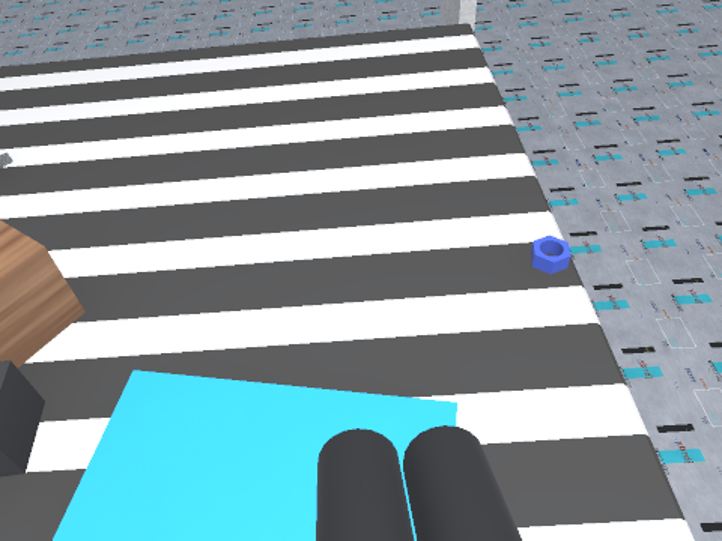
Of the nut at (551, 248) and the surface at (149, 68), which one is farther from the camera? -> surface at (149, 68)
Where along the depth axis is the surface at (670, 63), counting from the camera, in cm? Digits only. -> 209.7
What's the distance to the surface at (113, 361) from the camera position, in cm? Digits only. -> 20.4
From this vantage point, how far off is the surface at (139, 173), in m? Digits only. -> 0.282
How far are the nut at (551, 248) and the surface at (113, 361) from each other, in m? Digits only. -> 0.169
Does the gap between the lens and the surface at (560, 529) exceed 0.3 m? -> no
